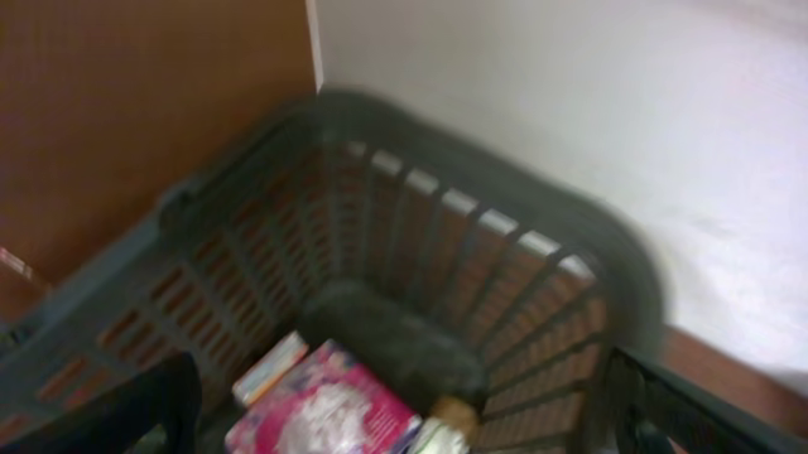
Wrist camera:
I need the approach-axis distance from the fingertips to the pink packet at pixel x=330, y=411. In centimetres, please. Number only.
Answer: 19.0
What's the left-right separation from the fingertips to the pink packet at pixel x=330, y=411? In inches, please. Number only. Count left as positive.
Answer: 2.7
